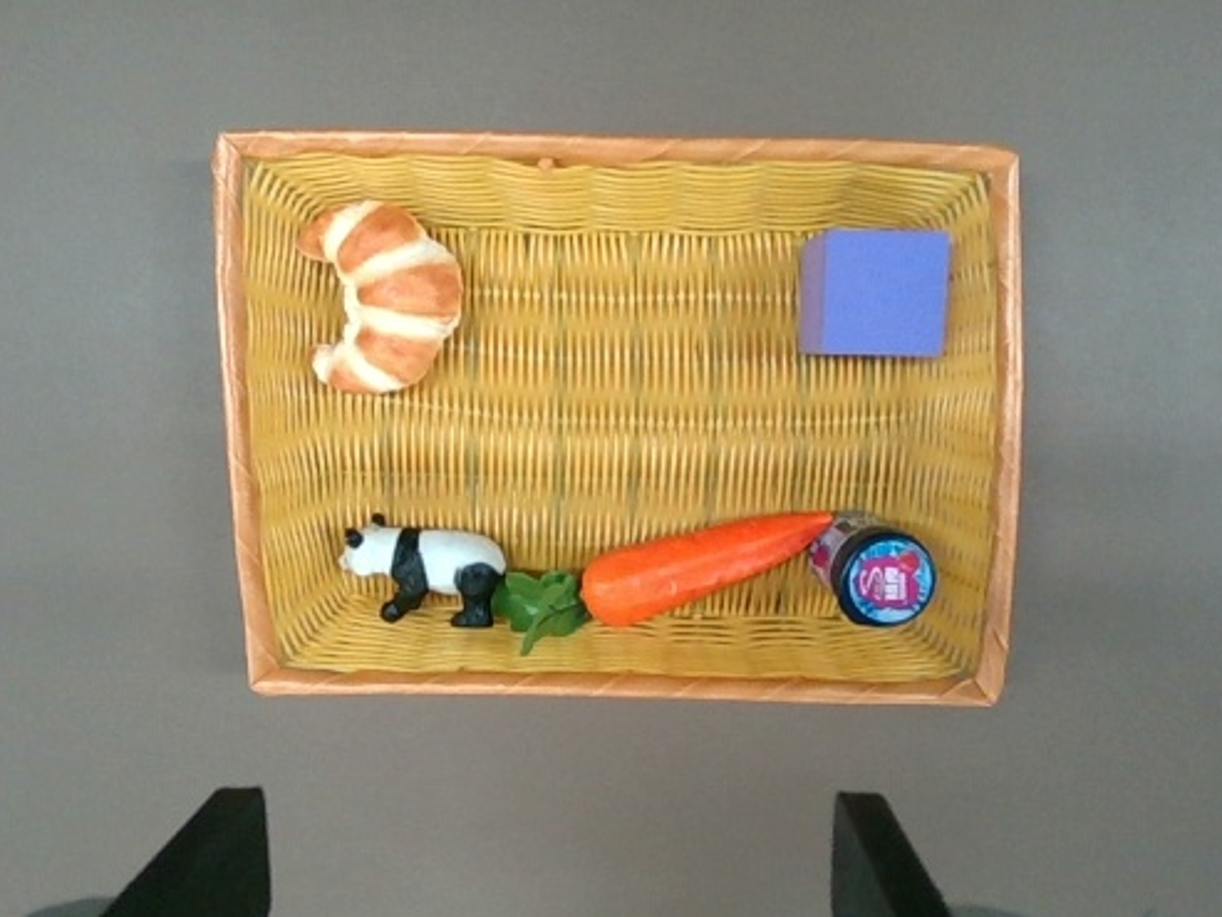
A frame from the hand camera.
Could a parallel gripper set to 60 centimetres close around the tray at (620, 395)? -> Yes
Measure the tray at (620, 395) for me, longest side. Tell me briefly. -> Roughly 39.8 centimetres at its longest.
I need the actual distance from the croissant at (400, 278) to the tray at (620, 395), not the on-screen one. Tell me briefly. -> Best guess: 13.6 centimetres.
